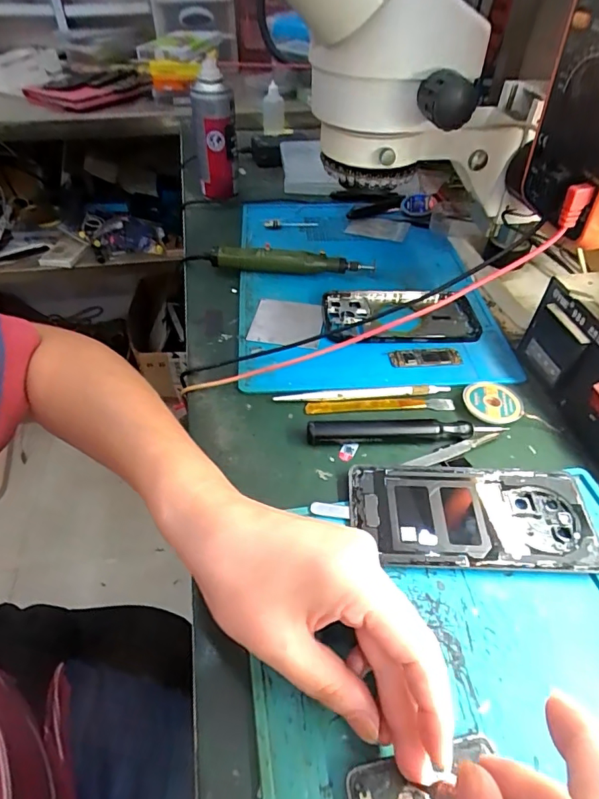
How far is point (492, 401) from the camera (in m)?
0.362
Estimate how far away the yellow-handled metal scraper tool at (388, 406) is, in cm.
37.4
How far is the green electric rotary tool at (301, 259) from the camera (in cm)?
50.4
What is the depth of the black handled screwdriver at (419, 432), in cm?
34.7
